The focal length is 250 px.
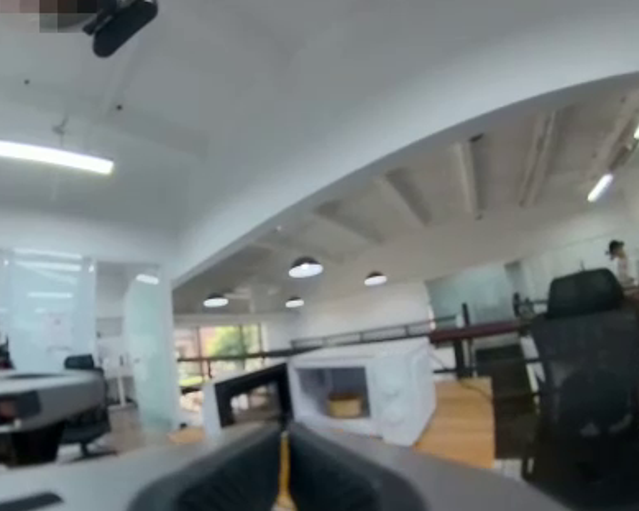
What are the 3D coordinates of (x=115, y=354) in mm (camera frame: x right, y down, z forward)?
(-4042, 1842, 3646)

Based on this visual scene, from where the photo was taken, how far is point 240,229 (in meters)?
2.420

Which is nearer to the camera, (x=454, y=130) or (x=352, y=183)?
(x=454, y=130)

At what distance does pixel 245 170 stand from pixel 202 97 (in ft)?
3.568

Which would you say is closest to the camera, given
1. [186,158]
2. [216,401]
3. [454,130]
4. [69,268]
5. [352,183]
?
[216,401]

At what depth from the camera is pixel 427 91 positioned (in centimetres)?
153.0

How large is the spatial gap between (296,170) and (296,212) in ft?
1.192

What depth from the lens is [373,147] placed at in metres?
1.704

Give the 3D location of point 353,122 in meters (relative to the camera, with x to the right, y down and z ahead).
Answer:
(0.275, -1.014, 1.837)

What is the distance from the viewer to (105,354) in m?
3.511

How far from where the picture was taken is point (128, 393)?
3.723 metres

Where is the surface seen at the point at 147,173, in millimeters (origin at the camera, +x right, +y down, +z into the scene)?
(-2449, -1299, 3081)

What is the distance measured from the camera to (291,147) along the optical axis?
218.9cm

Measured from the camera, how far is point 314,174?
196.6cm

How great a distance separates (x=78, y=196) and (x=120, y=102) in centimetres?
142.3

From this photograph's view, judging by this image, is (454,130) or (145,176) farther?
(145,176)

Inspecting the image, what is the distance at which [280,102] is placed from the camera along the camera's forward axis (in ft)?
7.792

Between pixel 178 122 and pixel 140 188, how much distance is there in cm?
130.9

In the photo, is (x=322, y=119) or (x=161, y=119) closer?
(x=322, y=119)

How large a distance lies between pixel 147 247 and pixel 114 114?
71.20 inches

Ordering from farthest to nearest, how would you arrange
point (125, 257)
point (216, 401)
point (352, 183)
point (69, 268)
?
point (125, 257) → point (69, 268) → point (352, 183) → point (216, 401)

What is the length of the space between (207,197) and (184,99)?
1221mm

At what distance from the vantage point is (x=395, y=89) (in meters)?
1.675
